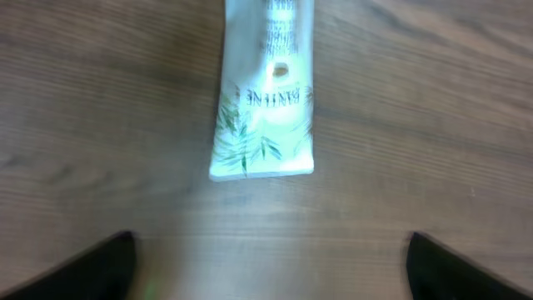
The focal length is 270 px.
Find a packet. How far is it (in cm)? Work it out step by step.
Location: (263, 133)
Endpoints: (221, 90), (312, 90)
Apparent size = 312 - 221 = 91 px
Physical size: about 5.5 cm
Distance = focal length * physical size / apparent size = 270 * 5.5 / 91 = 16.3 cm
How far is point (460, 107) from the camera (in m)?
0.19
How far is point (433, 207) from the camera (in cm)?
23.6
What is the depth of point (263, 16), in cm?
12.7
